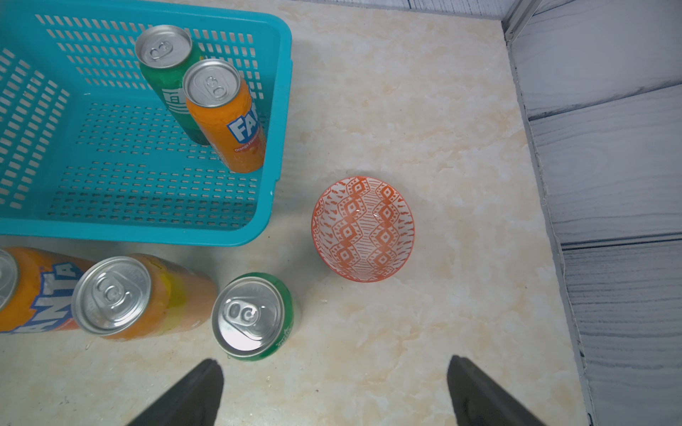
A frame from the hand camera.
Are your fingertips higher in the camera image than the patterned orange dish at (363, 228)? No
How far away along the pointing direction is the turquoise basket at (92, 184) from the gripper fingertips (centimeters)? 23.8 centimeters
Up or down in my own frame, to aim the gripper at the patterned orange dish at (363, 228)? Down
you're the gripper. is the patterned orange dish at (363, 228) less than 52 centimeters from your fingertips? Yes
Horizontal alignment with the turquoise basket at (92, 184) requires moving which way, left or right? Left
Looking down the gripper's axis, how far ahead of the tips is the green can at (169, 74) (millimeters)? 211 millimeters
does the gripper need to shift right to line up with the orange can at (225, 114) No
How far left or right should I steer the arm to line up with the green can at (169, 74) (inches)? Left 6.6 inches
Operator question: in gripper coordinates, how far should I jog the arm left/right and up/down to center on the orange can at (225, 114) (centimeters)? Left 11.0 centimeters; up 7.5 centimeters
